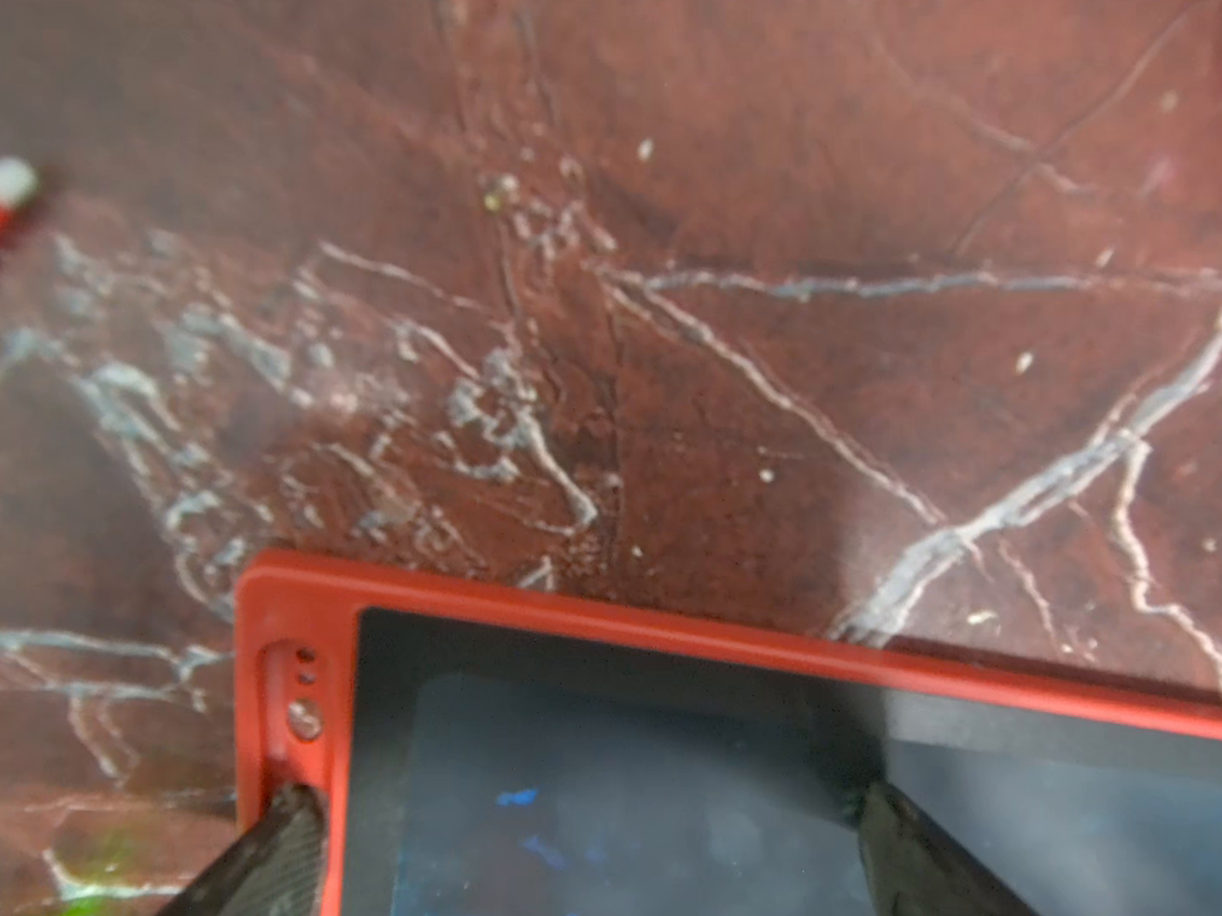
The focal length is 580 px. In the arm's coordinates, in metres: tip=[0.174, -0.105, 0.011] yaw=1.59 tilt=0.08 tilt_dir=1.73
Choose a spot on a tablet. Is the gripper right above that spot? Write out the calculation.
Tablet: pixel (611, 729)
Where the gripper would land: (587, 808)
Offset right in the picture ~ 0.003 m
Offset up in the picture ~ 0.020 m
Picture right, in the arm's axes = (cos(yaw), sin(yaw)) = (cos(1.59), sin(1.59)) = (-0.019, 1.000)
Picture up, in the arm's axes = (-sin(yaw), cos(yaw)) = (-1.000, -0.019)
Move = offset right * picture right + offset up * picture up = 0.003 * (-0.019, 1.000) + 0.020 * (-1.000, -0.019) = (-0.020, 0.003) m
Goal = tip + move = (0.174, -0.105) + (-0.020, 0.003) = (0.154, -0.102) m
Distance to move = sqrt((-0.020)**2 + 0.003**2) = 0.02022 m
Lined up (within 0.02 m)? 0.02022 >= 0.02, so no
